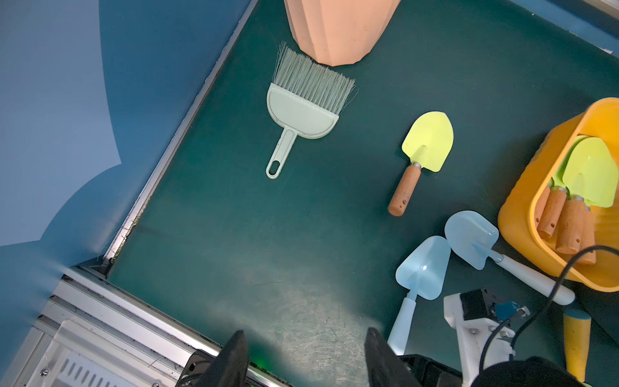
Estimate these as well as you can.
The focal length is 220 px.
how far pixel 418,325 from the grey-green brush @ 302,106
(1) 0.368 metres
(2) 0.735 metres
(1)
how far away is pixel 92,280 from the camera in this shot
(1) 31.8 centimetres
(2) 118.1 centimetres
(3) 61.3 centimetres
(1)
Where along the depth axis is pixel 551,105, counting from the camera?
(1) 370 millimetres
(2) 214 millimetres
(1)
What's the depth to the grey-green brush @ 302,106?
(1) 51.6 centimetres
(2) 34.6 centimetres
(2)
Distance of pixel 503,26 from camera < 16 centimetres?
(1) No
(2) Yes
(1)
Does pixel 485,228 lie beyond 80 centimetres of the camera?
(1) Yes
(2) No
(2)
